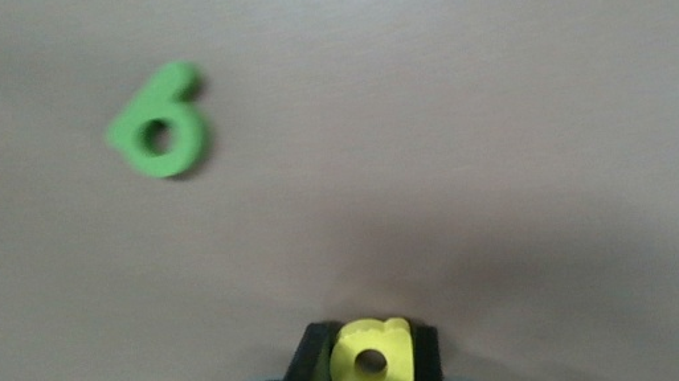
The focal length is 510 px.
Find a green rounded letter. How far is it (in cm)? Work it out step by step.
Position in the image: (159, 127)
Endpoints: (138, 93), (205, 152)
Size in the image = sqrt((205 - 138)^2 + (152 - 93)^2) = 89 px
Real size ≈ 2.5 cm
Depth = focal length * real size / size in the image = 510 * 2.5 / 89 = 14.3 cm
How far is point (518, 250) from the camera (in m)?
0.16
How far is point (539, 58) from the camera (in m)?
0.15
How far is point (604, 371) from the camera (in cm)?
15.9
